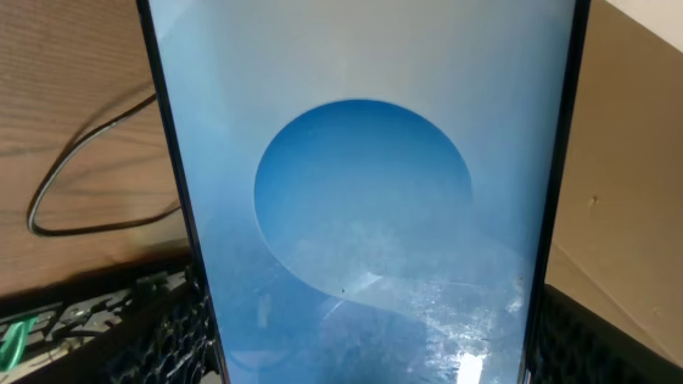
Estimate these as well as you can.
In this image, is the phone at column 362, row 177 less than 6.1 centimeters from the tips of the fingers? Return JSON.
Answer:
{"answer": true}
